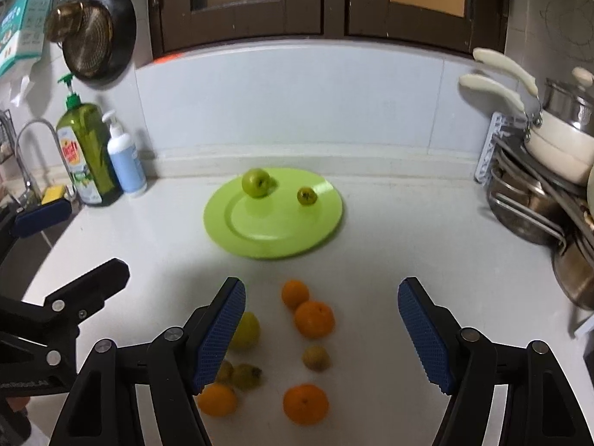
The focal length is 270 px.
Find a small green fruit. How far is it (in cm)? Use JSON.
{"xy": [247, 334], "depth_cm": 23.2}
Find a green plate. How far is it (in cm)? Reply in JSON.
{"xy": [273, 225], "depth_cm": 40.3}
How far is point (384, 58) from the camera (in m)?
0.398
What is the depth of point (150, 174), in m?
0.517
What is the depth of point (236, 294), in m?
0.106
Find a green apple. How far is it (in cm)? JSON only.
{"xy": [256, 181], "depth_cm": 43.2}
